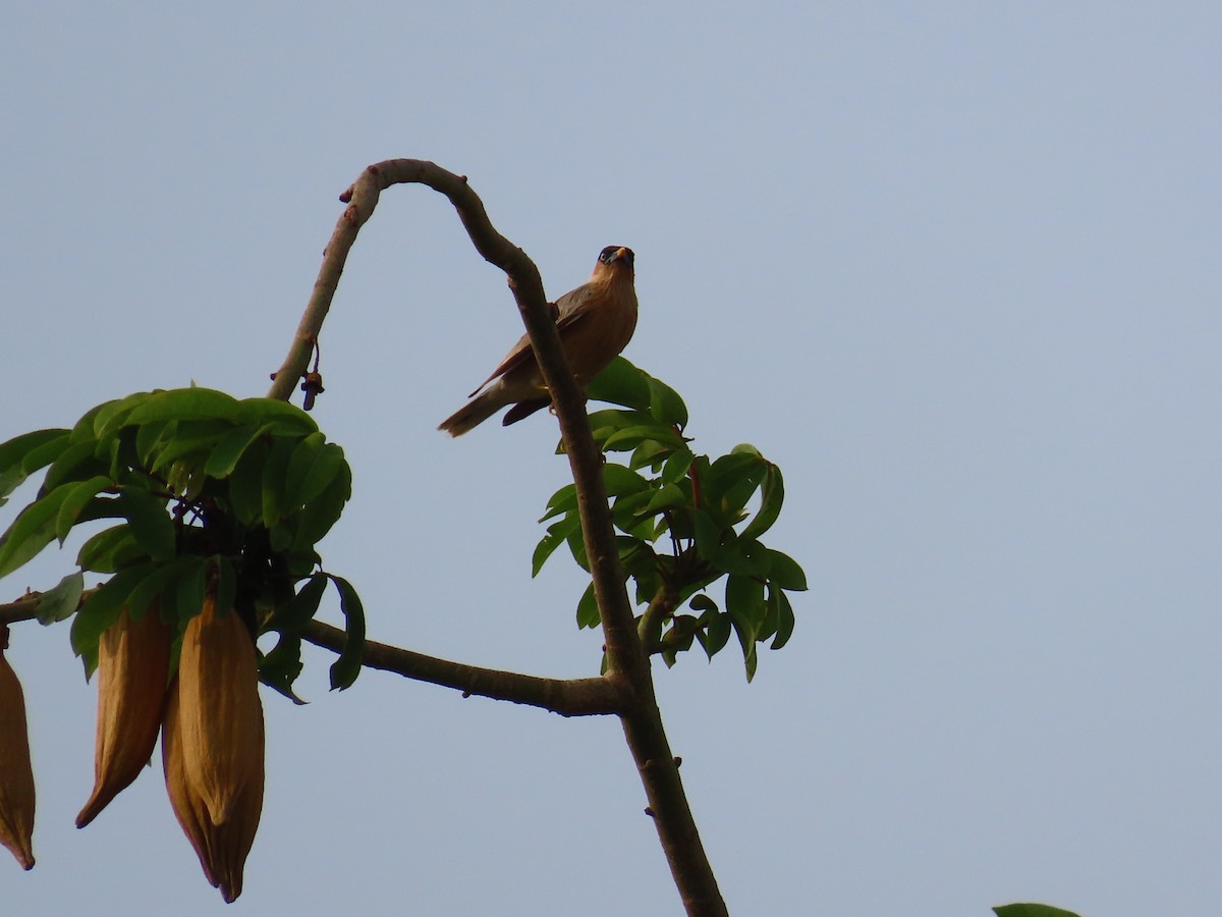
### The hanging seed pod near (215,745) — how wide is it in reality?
About 0.06 metres.

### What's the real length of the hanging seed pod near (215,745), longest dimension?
About 0.17 metres.

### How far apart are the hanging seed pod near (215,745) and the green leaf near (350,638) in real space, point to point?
About 0.25 metres.

